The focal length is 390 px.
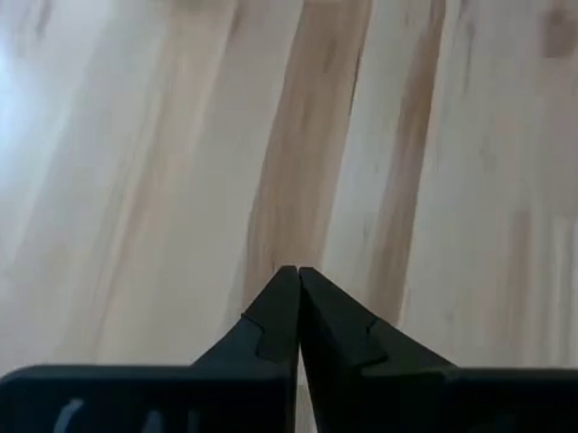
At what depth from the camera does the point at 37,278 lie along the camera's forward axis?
21.8 cm

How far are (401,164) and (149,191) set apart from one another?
0.145 m

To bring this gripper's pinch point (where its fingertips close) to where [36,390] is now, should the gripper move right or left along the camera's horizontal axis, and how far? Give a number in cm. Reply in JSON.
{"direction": "left", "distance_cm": 2.6}

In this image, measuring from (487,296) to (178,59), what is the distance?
0.743ft

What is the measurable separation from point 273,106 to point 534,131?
144 mm

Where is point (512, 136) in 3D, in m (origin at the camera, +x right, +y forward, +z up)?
(0.121, 0.218, 0.044)

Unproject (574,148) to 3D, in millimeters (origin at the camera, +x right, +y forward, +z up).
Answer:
(151, 214, 36)

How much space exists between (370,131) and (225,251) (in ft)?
0.349

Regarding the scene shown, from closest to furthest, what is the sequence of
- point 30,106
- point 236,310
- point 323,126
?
point 236,310 → point 323,126 → point 30,106

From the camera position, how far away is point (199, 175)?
227mm

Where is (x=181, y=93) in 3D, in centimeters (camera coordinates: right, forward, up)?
(-6.8, 24.2, 7.8)

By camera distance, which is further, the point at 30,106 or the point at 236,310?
the point at 30,106

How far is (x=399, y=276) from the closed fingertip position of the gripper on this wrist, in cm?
10.8

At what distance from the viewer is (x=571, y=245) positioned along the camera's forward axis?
0.201m

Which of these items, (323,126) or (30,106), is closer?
(323,126)

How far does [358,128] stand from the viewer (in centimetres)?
22.7

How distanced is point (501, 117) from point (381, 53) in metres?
0.077

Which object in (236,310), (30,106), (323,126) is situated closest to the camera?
(236,310)

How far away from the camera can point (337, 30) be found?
24.4 cm

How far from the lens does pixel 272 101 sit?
23.5 centimetres

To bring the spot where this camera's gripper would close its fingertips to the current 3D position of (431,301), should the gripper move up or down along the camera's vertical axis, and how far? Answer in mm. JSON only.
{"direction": "down", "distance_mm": 23}

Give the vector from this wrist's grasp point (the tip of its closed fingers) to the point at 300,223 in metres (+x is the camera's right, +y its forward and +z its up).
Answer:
(0.002, 0.105, 0.017)

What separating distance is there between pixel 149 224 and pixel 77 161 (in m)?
0.066

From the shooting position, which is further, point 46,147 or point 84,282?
point 46,147

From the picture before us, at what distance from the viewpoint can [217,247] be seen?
215 millimetres

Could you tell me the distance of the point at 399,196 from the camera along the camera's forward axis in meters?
0.214

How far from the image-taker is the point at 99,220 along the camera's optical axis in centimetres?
22.4
